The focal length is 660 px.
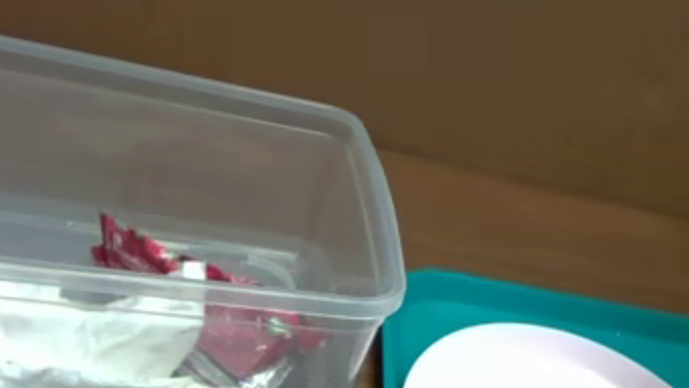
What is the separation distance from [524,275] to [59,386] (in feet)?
1.077

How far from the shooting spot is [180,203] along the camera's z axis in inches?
15.87

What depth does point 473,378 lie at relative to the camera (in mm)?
345

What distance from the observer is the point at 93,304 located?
0.226 metres

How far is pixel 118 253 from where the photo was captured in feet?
1.108

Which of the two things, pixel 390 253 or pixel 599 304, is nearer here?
pixel 390 253

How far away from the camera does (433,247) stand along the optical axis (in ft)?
1.591

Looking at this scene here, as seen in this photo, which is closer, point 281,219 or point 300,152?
point 300,152

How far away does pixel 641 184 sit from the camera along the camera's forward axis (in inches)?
25.10

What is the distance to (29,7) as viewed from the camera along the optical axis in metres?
0.579

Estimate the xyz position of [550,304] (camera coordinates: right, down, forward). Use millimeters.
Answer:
(140, 74, 428)

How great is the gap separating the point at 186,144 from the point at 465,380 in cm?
20.1

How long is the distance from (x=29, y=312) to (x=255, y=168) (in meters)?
0.154

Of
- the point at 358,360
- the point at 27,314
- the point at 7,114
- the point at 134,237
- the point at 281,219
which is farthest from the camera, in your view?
the point at 281,219

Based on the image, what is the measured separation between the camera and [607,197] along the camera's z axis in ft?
2.113

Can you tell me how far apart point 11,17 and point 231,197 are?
30.7 centimetres

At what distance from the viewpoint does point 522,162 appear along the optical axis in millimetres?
628

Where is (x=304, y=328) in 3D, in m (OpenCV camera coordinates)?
(-0.014, 0.048, 0.234)

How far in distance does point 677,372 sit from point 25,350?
1.227 feet

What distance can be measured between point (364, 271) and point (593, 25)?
401 mm

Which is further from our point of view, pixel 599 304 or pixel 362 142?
pixel 599 304

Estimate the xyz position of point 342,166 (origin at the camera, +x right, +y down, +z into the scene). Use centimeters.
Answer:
(0.0, -1.4, 36.7)

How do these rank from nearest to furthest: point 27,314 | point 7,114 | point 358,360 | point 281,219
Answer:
point 358,360 → point 27,314 → point 7,114 → point 281,219
